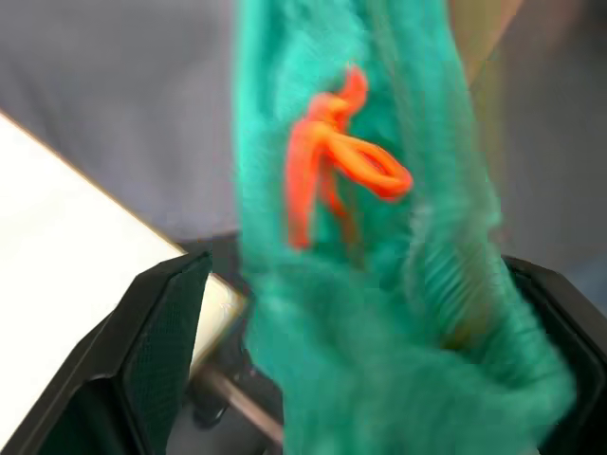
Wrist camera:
**Question:** hey which is further back, the orange drawstring located at (333, 161) or the point at (93, 358)
**Answer:** It's the orange drawstring located at (333, 161).

**Question:** depth from camera for the point at (117, 409)
I need it in cm. Round it.
**Answer:** Its depth is about 6 centimeters.

**Question:** depth from camera for the point at (105, 347)
I need it in cm. Round it.
**Answer:** I'd estimate 6 centimeters.

